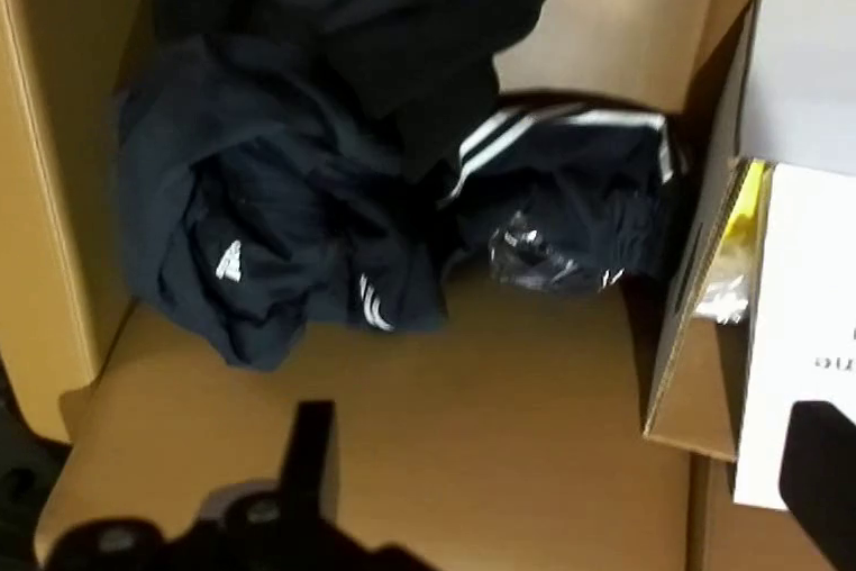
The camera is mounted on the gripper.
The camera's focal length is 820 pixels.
- How far is the cloth near [269, 206] from where the picture was taken? Answer in a sentence.
- In this image, the depth of the cloth near [269, 206] is roughly 637 millimeters.
- is the cloth near [269, 206] over 310 millimeters wide
Answer yes or no.
- No
